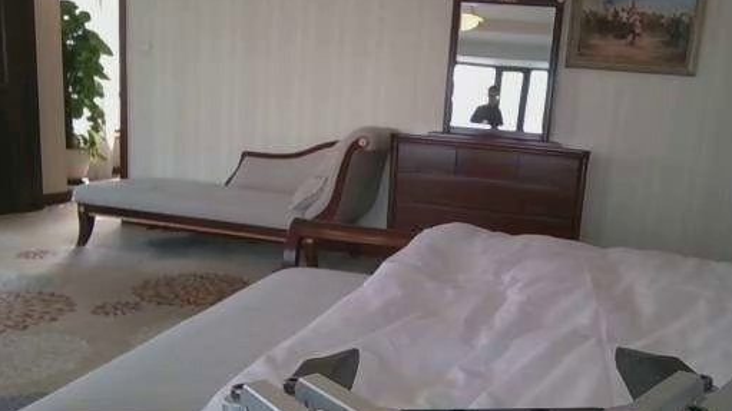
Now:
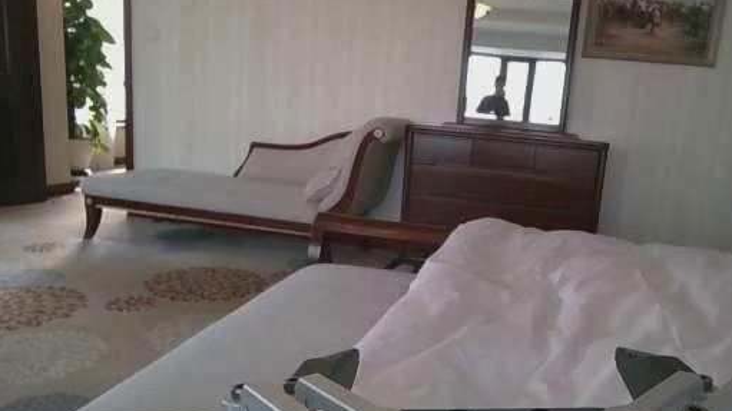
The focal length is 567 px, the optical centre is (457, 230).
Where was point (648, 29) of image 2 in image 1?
[629, 39]
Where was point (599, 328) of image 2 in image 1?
[531, 324]
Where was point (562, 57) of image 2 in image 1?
[546, 67]
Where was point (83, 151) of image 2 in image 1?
[81, 160]
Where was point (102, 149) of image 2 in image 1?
[100, 159]
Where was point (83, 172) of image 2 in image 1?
[81, 181]
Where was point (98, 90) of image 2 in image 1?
[95, 101]
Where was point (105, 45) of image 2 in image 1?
[103, 56]
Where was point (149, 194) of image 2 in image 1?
[140, 202]
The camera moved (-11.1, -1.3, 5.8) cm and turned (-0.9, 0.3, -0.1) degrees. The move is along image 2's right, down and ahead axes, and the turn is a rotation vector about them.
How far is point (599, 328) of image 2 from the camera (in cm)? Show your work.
Same point in image 1: (531, 324)
Lens distortion: small
Without the rotation = (531, 324) rotated by (0.9, -0.3, 0.1) degrees = (528, 315)
Disparity in x = 528 - 599 = -71 px
Pixels from centre = 528 - 457 = 71 px
Depth = (focal length × move right - pixels from centre × move ahead) / disparity = (567 × (-11.1) - 71 × 5.8) / (-71) = (-6293.7 - 411.8) / (-71) = -6705.5 / (-71) = 94.4 cm
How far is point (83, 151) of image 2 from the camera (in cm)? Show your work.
Same point in image 1: (81, 160)
Lens distortion: small
Without the rotation = (81, 160) rotated by (0.9, -0.3, 0.1) degrees = (76, 150)
Disparity in x = 76 - 83 = -7 px, too small to triangulate
Depth by eye ≈ 484.3 cm
